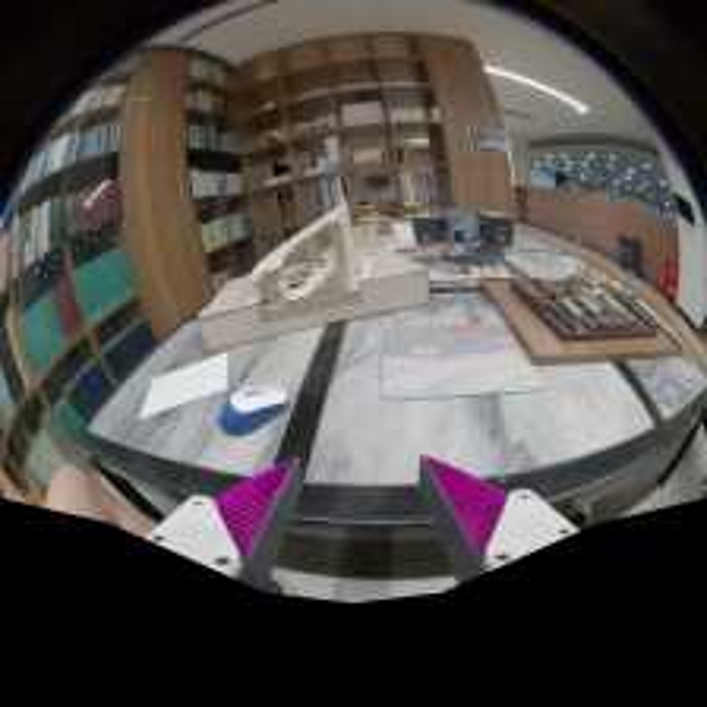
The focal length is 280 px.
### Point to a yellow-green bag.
This image doesn't seem to have a yellow-green bag in it.

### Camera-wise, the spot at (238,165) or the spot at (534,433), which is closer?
Should be the spot at (534,433).

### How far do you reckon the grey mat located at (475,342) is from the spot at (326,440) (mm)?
Approximately 322 mm.

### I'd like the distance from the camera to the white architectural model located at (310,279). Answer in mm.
About 630 mm from the camera.

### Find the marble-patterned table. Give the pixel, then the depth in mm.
(443,433), 315 mm

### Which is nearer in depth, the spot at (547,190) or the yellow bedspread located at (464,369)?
I can't find the yellow bedspread in this picture.

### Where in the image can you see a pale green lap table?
I can't tell, because I don't see any pale green lap table.

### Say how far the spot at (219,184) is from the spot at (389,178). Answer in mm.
Looks like 5282 mm.

